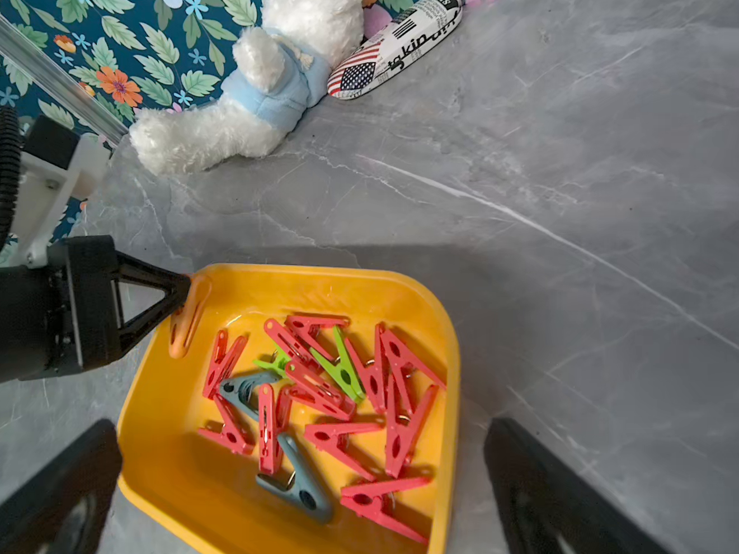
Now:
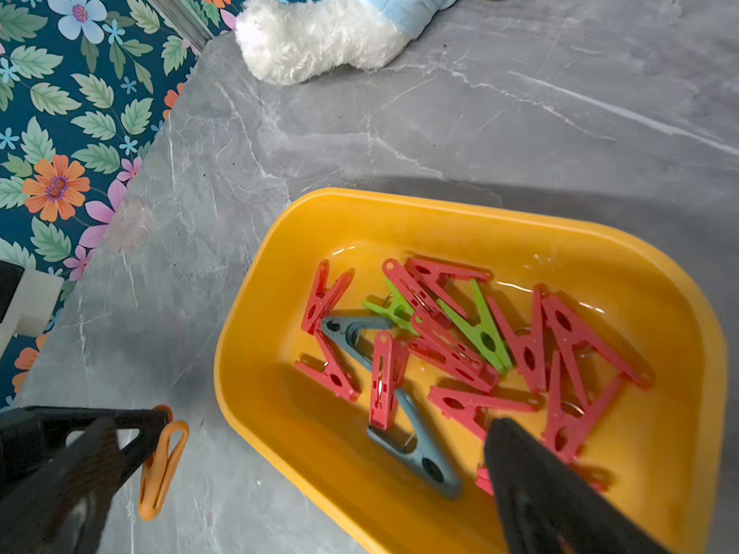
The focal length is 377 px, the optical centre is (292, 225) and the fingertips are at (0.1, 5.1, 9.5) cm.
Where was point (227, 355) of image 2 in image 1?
[128, 433]
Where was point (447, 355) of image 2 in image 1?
[315, 395]
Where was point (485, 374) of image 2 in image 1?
[344, 405]
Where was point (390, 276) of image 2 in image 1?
[270, 334]
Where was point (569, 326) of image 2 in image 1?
[398, 353]
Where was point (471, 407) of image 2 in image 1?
[334, 436]
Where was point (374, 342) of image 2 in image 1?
[259, 395]
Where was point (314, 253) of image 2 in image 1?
[213, 323]
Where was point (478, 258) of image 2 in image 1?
[337, 308]
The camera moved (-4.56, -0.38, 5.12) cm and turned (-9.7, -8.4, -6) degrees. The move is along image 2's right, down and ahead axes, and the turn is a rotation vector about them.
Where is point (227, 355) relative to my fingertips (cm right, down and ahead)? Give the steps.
Match in image 1: (128, 433)
Lens distortion: small
With the camera's turn undone = (128, 433) rotated by (9.7, 8.4, 6) degrees = (184, 335)
Parallax in x = 184 - 227 = -43 px
Pixels from centre = 184 - 292 = -108 px
Depth = (focal length * move right - pixels from centre * move ahead) / parallax = (377 * (-4.56) - (-108) * 5.12) / (-43) = (-1719.12 - (-552.96)) / (-43) = -1166.16 / (-43) = 27.1 cm
Right of the camera ~ -4.7 cm
Down from the camera ~ 8.8 cm
From the fingertips = (right, down, depth) - fingertips = (-4.7, 8.8, 27.1) - (0.1, 5.1, 9.5) = (-4.8, 3.7, 17.6) cm
Between the fingers? no
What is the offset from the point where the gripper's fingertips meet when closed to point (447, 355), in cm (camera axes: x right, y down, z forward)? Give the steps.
Match in image 1: (315, 395)
Lens distortion: small
With the camera's turn undone = (315, 395) rotated by (9.7, 8.4, 6) degrees = (354, 329)
Parallax in x = 354 - 447 = -93 px
Pixels from centre = 354 - 292 = 62 px
Depth = (focal length * move right - pixels from centre * move ahead) / parallax = (377 * (-4.56) - 62 * 5.12) / (-93) = (-1719.12 - 317.44) / (-93) = -2036.56 / (-93) = 21.9 cm
Right of the camera ~ 9.0 cm
Down from the camera ~ 7.1 cm
From the fingertips = (right, down, depth) - fingertips = (9.0, 7.1, 21.9) - (0.1, 5.1, 9.5) = (8.9, 2.0, 12.4) cm
Between the fingers? no
